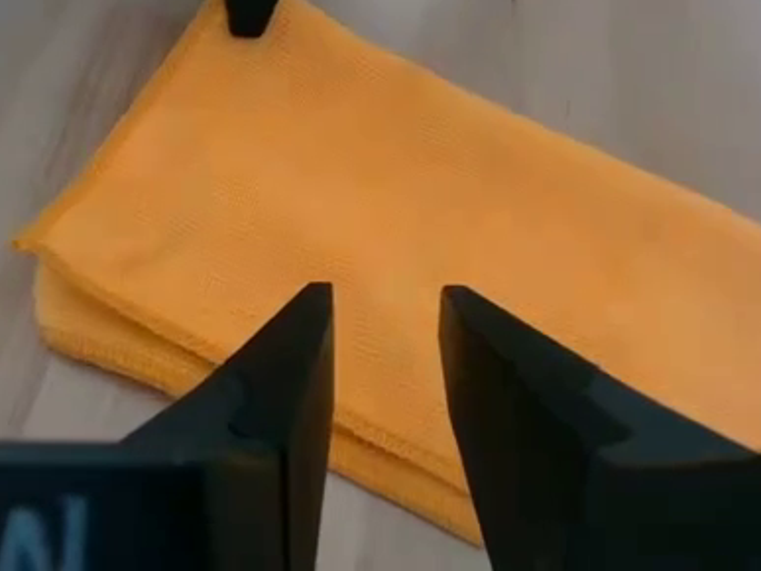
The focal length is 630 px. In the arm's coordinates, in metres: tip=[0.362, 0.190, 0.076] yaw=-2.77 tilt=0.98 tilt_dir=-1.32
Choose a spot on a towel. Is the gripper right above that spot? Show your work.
Towel: pixel (303, 164)
Where the gripper would land: (309, 448)
Error right in the picture ≈ -0.004 m
Error up in the picture ≈ 0.096 m
Picture right, in the arm's axes = (cos(yaw), sin(yaw)) = (cos(-2.77), sin(-2.77)) = (-0.932, -0.363)
Picture up, in the arm's axes = (-sin(yaw), cos(yaw)) = (0.363, -0.932)
Move = error right · picture right + error up · picture up = -0.004 · (-0.932, -0.363) + 0.096 · (0.363, -0.932) = (0.039, -0.088) m
Goal = tip + move = (0.362, 0.190) + (0.039, -0.088) = (0.401, 0.102) m
Length of the move = √(0.039² + (-0.088)²) = 0.096 m
Lined up (within 0.02 m)? 0.096 ≥ 0.02, so no
